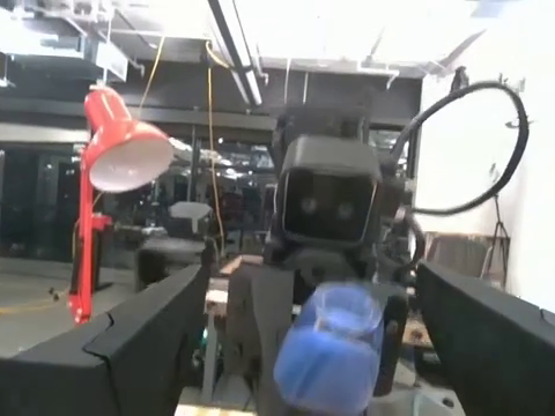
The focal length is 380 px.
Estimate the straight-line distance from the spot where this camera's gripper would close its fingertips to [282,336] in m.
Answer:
0.047

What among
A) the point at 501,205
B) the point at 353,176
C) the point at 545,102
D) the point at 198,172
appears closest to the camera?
the point at 353,176

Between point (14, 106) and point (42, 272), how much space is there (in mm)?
2112

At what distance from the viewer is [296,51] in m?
4.078

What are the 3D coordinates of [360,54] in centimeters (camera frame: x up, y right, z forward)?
(166.1, 89.8, 405.1)

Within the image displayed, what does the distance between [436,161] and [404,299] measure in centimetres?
433.3

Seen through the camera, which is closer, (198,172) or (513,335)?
(513,335)

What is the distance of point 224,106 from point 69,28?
181.1 centimetres

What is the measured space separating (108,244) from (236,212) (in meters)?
1.708

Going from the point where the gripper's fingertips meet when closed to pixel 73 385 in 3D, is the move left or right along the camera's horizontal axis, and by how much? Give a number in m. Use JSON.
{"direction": "left", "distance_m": 0.038}

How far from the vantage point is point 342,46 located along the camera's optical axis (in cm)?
390.8

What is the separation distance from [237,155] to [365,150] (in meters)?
4.455

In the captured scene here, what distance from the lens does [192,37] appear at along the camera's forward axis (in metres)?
4.208

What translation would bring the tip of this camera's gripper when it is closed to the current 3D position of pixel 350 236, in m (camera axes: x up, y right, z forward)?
(0.006, 0.024, 0.072)

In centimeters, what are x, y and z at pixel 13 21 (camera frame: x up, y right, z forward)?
(189.4, -267.8, 379.9)

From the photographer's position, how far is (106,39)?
4.291 metres

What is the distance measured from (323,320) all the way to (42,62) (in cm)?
563.5

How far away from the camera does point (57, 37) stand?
410.6 centimetres

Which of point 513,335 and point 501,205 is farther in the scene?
point 501,205

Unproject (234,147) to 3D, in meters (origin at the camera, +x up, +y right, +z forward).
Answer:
(0.738, -0.525, 4.575)

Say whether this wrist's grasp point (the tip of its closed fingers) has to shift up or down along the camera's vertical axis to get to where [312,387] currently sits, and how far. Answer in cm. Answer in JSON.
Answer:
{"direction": "down", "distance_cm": 2.2}

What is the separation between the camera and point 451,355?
8.9 centimetres

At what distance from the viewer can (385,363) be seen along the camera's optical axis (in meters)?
0.162

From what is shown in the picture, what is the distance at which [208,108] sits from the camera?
4.593m

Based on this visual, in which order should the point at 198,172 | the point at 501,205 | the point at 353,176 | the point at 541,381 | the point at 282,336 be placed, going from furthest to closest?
the point at 198,172
the point at 501,205
the point at 353,176
the point at 282,336
the point at 541,381

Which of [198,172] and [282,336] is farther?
[198,172]

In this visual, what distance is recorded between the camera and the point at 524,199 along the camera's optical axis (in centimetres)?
363.8
